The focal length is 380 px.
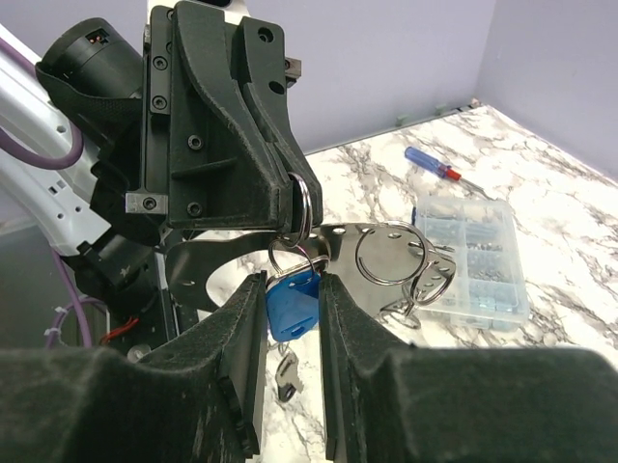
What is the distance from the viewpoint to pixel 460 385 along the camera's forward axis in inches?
1.21

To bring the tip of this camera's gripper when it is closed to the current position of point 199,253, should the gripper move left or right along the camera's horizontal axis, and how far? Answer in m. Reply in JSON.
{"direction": "left", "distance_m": 0.042}

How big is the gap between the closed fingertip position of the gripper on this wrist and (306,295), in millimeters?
9

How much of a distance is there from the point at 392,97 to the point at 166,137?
0.72m

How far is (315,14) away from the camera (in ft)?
2.12

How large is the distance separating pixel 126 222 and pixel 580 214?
644 mm

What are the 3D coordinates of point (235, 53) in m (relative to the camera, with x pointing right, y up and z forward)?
(-0.035, 0.083, 0.172)

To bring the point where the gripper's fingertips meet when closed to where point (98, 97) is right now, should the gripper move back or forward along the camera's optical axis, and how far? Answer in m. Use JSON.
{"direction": "forward", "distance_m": 0.074}

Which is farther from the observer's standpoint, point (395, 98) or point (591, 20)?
point (395, 98)

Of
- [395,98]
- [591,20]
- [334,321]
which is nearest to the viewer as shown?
[334,321]

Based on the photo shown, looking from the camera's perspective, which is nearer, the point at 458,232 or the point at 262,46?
the point at 262,46

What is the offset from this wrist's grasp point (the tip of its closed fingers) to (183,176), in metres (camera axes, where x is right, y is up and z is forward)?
(-0.049, 0.045, 0.014)

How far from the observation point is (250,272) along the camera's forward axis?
56.2 cm

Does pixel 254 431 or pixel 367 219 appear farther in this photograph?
pixel 367 219

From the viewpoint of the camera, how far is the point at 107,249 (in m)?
0.42

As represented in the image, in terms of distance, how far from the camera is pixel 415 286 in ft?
0.52

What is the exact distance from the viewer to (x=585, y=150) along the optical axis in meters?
0.68

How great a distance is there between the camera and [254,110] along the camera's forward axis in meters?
0.15

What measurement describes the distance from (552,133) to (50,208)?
835 millimetres

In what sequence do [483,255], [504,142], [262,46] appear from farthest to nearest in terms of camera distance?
[504,142]
[483,255]
[262,46]

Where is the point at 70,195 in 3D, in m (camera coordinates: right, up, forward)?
(-0.250, 0.040, 0.387)

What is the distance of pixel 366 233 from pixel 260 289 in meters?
0.05

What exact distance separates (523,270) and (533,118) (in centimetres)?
40.2

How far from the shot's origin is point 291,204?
0.367 ft

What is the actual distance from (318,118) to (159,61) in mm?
637

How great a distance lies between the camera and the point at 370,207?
639mm

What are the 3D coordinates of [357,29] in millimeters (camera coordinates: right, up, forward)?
(84, 376, 689)
